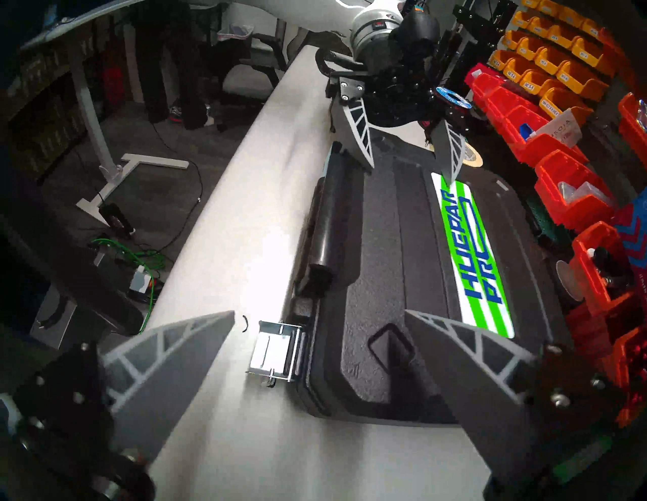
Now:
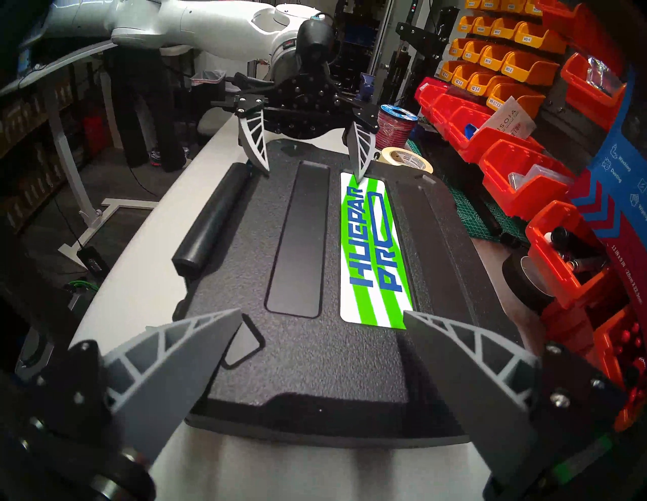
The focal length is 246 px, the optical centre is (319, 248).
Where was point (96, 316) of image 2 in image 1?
[173, 296]
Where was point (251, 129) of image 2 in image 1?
[355, 120]
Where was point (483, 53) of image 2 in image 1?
[538, 53]
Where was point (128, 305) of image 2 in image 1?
[211, 284]
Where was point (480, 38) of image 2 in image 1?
[535, 37]
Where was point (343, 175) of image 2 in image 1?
[433, 176]
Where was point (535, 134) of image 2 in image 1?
[580, 143]
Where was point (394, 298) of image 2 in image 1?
[498, 310]
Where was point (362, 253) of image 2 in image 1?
[468, 264]
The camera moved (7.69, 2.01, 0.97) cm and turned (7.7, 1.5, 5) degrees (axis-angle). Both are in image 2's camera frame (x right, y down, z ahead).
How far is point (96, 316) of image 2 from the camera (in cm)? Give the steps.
Match in image 1: (173, 296)
Lens distortion: too large to triangulate
Depth ≈ 19.8 cm
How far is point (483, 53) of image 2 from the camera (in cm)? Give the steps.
Match in image 1: (538, 53)
Lens distortion: too large to triangulate
Depth ≈ 47.4 cm
